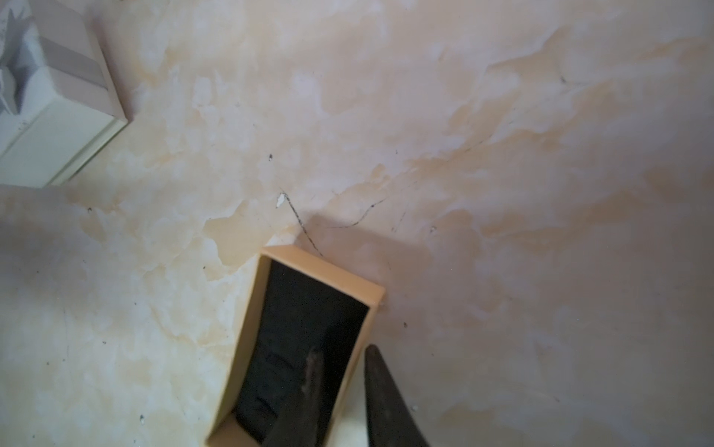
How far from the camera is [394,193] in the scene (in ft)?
0.353

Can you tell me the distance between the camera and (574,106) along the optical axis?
0.295 ft

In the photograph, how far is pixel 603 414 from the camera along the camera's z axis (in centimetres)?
8.4

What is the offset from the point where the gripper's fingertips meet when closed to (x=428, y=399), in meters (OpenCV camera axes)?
(0.032, 0.018, 0.005)

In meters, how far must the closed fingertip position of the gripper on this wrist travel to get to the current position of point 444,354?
0.038

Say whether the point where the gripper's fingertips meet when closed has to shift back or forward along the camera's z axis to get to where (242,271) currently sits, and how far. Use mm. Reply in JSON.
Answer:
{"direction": "forward", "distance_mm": 33}

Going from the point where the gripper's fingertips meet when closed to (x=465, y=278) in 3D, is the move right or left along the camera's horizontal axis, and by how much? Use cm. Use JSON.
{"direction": "right", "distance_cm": 4.6}

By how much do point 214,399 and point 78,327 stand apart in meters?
0.115

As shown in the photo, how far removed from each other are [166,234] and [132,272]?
0.113 feet

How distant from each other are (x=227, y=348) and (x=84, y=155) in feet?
0.483

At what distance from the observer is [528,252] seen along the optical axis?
0.302 ft

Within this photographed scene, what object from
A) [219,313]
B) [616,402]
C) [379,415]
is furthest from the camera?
[219,313]

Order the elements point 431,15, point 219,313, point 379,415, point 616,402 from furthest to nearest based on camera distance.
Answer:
point 219,313 → point 431,15 → point 616,402 → point 379,415

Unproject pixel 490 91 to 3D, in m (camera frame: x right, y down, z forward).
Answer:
(0.056, -0.045, 0.098)

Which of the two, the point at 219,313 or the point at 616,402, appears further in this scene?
the point at 219,313

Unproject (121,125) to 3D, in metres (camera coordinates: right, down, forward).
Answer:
(-0.139, -0.051, 0.153)

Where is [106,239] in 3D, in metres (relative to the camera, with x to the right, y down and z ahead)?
(-0.154, 0.015, 0.159)

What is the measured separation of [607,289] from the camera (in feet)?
0.279

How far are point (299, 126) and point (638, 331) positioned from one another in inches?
5.78

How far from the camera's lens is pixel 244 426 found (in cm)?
11.3

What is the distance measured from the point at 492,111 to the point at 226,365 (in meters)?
0.165

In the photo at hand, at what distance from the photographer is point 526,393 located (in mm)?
90

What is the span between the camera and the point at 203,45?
0.142 m

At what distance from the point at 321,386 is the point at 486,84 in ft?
0.380

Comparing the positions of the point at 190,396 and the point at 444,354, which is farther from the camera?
the point at 190,396

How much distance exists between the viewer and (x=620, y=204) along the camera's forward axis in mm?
85
